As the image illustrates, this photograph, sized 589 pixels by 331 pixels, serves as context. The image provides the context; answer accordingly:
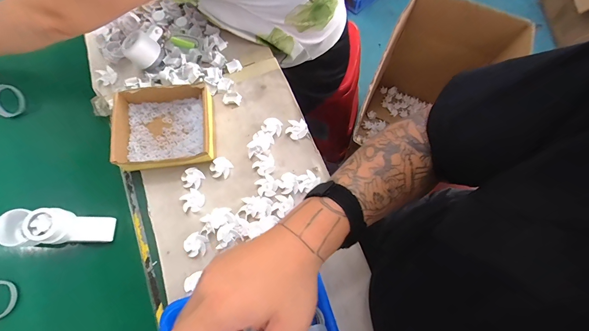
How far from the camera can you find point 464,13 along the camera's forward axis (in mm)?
954

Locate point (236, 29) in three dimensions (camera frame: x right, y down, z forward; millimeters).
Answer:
(-119, -278, 598)

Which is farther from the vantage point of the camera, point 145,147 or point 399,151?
point 145,147

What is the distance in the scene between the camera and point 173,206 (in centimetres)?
51.5

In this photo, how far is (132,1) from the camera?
484mm

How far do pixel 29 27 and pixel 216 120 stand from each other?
1.079 feet

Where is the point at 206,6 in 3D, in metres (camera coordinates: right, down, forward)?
(-0.169, -0.304, 0.558)

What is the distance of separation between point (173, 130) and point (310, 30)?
1.124 ft

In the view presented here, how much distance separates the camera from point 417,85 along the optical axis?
1.406 m

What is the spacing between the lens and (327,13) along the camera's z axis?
0.606m

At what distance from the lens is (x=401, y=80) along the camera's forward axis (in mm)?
1427

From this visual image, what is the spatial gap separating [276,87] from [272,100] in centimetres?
3.1

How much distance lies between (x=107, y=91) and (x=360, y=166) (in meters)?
0.551

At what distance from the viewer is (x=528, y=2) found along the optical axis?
6.250 ft

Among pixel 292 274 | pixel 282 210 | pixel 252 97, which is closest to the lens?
pixel 292 274

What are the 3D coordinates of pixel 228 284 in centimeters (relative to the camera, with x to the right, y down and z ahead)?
(-5.0, 9.0, 22.1)

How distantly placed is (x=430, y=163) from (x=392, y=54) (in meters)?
1.152

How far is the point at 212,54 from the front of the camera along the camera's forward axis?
1.918ft

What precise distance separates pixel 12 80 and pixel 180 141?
44.8 centimetres

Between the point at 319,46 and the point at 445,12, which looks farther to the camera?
the point at 445,12

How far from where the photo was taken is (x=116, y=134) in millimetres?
513

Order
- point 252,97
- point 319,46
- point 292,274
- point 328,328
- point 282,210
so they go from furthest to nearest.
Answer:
point 319,46, point 252,97, point 282,210, point 328,328, point 292,274

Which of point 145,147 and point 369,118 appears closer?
point 145,147
